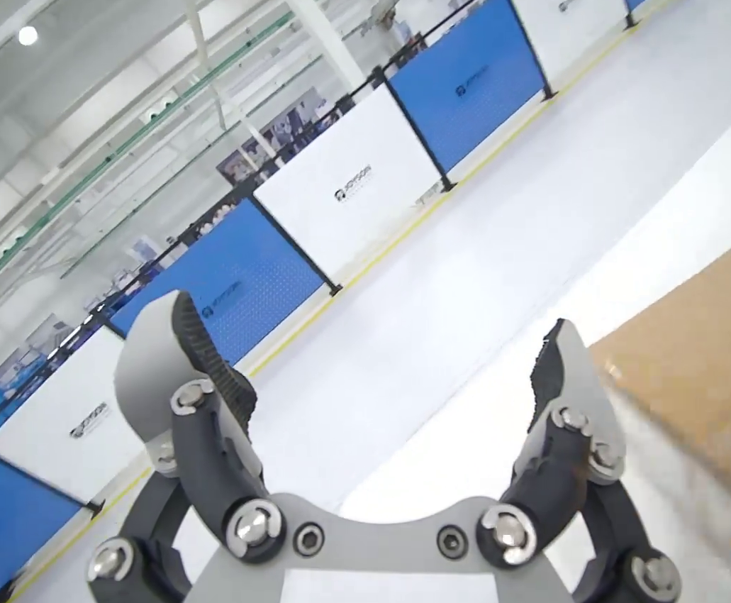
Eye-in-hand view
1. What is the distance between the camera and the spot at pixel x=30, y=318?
687.6 centimetres.
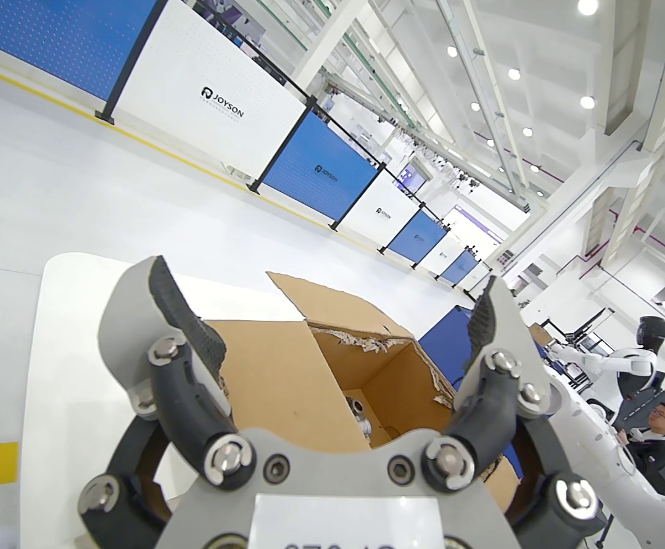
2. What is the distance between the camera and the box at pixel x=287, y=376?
26.4 centimetres.
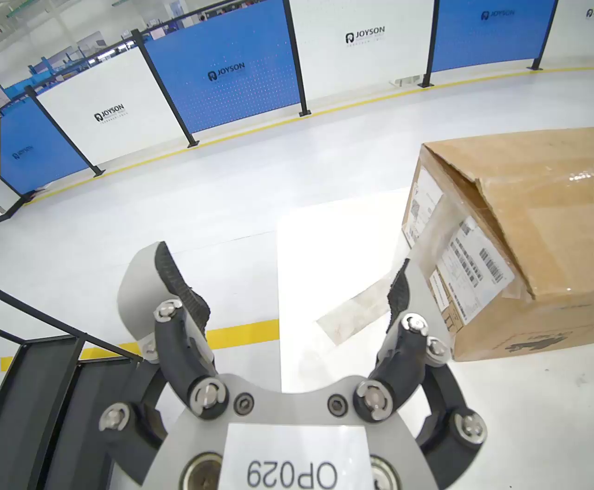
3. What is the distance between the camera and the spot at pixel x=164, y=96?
230.0 centimetres.
